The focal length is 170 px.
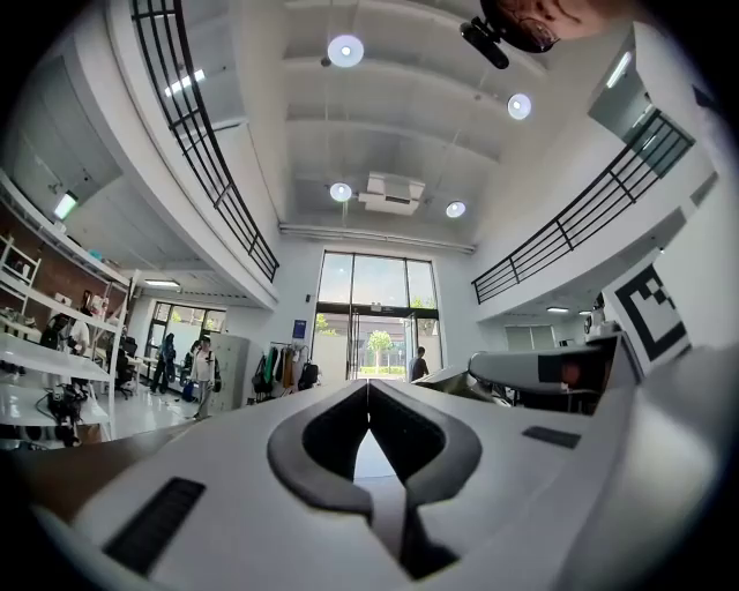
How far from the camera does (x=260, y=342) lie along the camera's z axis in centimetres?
382.6

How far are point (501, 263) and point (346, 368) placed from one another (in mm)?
4856

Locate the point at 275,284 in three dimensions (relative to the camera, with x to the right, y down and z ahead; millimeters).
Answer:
(-2320, -248, 4397)

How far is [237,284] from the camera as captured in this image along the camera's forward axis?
275.6cm

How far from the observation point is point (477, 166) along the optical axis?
361.1 cm

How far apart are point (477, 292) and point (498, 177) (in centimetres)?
342.6

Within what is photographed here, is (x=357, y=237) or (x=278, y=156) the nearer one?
(x=278, y=156)

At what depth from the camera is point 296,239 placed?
16.310 ft

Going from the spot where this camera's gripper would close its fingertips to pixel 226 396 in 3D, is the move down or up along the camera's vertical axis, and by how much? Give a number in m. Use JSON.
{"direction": "down", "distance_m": 2.120}

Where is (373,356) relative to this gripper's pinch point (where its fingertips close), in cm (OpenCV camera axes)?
(26.6, 156.8, 431.6)

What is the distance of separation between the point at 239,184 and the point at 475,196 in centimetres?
607.0

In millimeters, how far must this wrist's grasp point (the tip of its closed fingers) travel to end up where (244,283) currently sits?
3484

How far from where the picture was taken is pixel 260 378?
10.767 feet

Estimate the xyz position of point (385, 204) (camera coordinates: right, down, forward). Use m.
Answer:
(0.582, -2.347, 4.328)

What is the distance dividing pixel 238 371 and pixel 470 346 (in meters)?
5.865

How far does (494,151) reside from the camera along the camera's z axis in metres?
3.219

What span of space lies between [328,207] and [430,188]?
10.141 feet

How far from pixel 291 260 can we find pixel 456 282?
194.98 inches

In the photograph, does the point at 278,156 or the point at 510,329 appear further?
the point at 510,329

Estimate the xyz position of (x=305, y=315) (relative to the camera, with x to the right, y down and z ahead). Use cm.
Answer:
(-142.8, 54.4, 424.3)

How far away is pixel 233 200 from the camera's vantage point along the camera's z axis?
96.04 inches

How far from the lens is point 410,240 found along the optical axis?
4.974 meters

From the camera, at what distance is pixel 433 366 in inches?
171.82

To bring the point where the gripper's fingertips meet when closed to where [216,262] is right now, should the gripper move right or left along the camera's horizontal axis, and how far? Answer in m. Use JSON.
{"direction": "left", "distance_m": 2.125}

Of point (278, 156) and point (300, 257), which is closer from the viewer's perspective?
point (278, 156)
